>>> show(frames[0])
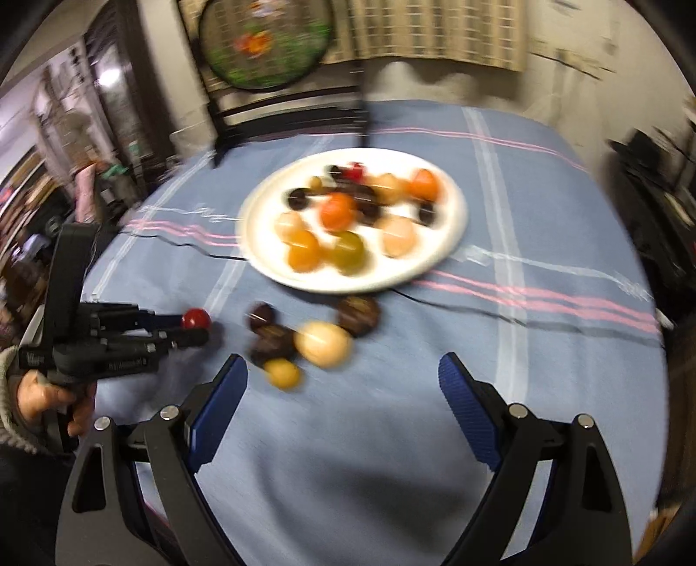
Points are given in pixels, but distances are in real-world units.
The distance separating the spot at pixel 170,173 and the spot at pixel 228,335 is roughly 142.4 cm.
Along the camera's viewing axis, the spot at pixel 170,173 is 116.9 cm out.
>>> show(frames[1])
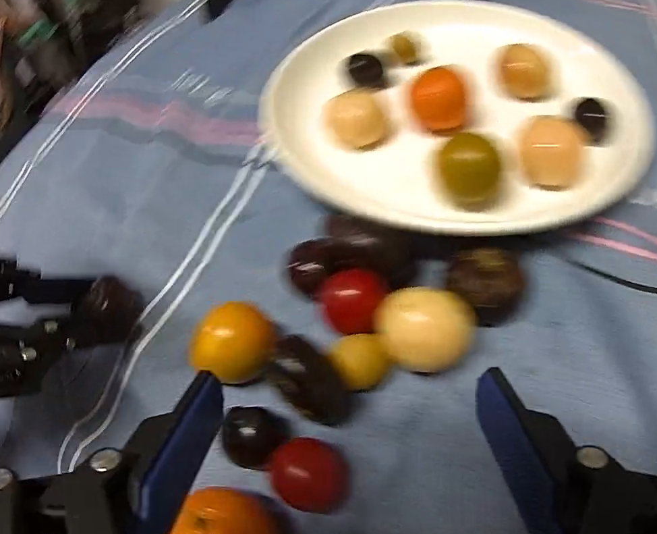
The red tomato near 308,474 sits 14.7 cm from the camera.
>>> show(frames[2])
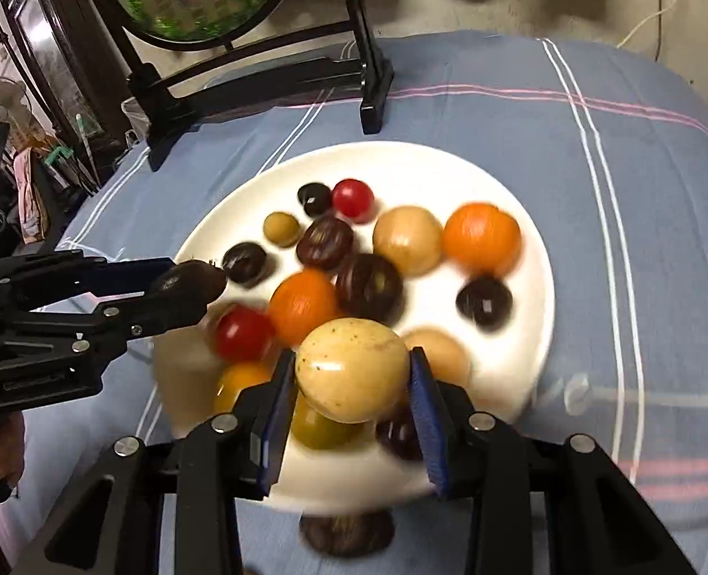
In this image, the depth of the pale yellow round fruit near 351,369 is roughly 10.0 cm.
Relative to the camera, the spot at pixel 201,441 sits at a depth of 6.7 cm.
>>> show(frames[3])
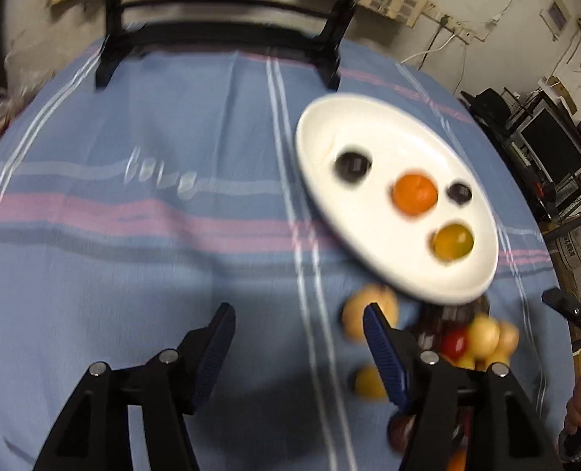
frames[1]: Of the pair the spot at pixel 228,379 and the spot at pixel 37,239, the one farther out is the spot at pixel 37,239.
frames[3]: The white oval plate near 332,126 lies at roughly 25.8 cm from the camera.
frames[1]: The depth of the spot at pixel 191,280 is 24.1 cm.
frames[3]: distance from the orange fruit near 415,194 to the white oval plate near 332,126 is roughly 11.5 cm
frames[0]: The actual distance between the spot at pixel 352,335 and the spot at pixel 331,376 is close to 3.9 cm.
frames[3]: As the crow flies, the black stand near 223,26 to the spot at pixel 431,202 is 36.8 cm.
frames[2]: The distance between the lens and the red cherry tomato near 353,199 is 23.4 cm.
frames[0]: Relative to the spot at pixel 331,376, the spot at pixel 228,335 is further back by 4.2 cm.
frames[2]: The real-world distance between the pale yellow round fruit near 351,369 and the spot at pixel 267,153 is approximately 32.2 cm.
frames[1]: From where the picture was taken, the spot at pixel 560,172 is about 19.6 cm away.
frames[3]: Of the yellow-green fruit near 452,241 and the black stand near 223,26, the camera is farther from the black stand.
